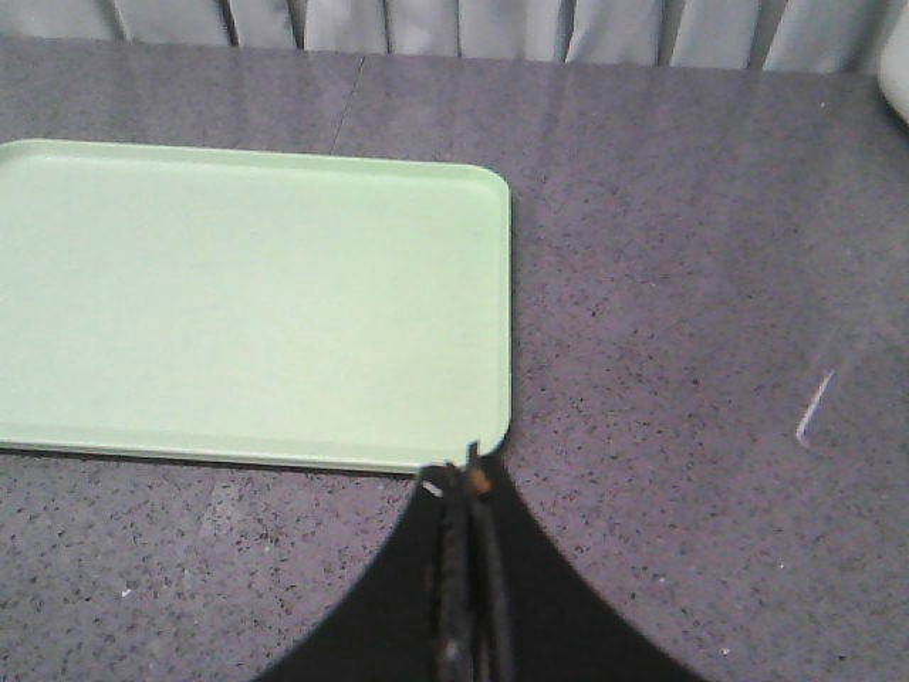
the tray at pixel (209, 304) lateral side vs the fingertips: Left.
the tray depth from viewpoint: 40cm.
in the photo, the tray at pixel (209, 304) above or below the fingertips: Above.
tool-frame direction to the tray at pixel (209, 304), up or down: Down.
